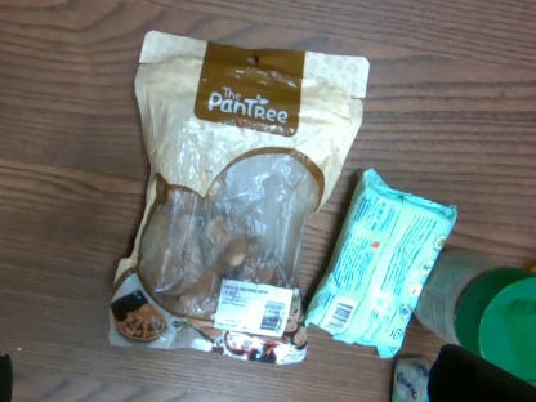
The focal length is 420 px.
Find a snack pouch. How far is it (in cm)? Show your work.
Position in the image: (251, 111)
Opposite edges: (216, 351), (254, 50)
Size in pixels = sqrt((254 - 216)^2 + (351 - 50)^2) = 303 px
Physical size: about 21.3 cm
Distance from the camera = focal length * physical size / size in pixels = 420 * 21.3 / 303 = 29.5 cm
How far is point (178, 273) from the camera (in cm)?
28.5
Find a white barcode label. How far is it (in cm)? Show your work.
Position in the image: (254, 304)
Opposite edges: (219, 303), (288, 313)
Size in pixels = sqrt((288 - 219)^2 + (313 - 303)^2) = 70 px
Physical size: about 4.8 cm
Distance from the camera = focal length * physical size / size in pixels = 420 * 4.8 / 70 = 28.8 cm
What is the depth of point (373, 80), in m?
0.30
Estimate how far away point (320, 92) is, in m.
0.28
